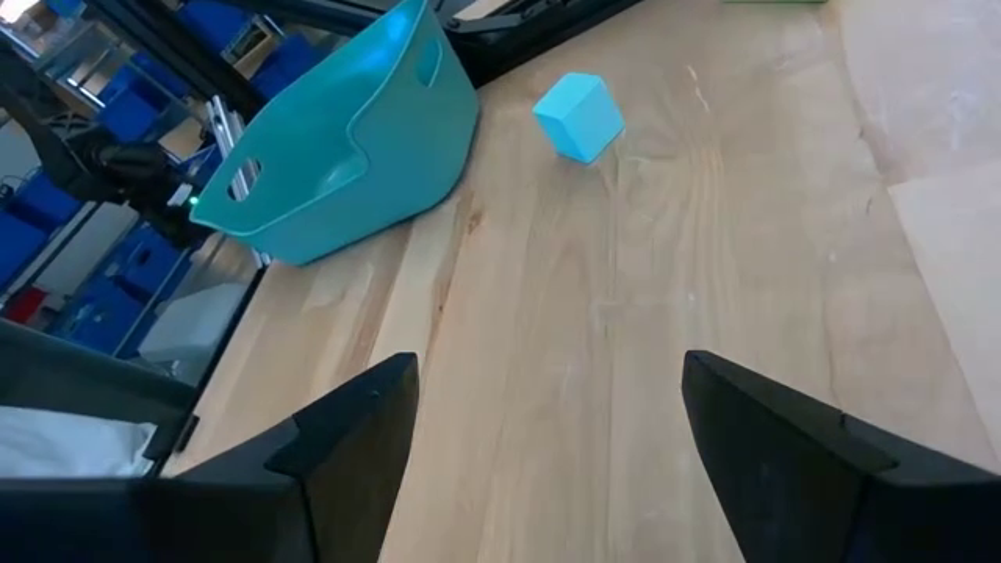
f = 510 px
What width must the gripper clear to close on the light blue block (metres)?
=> Somewhere near 0.040 m.
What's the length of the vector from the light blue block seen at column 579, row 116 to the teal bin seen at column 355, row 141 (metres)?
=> The distance is about 0.118 m.
